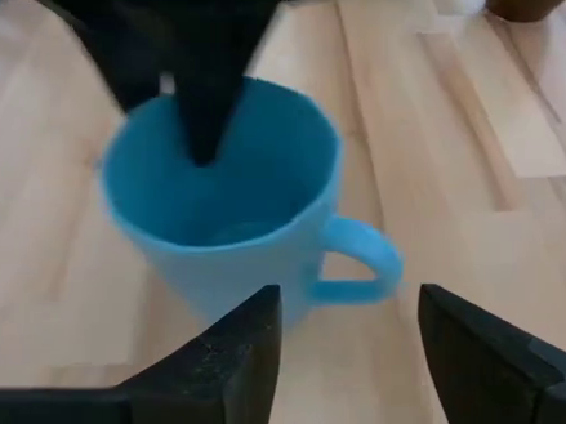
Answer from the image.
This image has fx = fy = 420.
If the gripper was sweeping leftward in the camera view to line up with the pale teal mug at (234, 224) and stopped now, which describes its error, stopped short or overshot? stopped short
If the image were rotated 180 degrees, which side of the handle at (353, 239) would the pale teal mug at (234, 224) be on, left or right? right
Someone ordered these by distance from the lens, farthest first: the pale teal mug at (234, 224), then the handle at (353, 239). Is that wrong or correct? correct
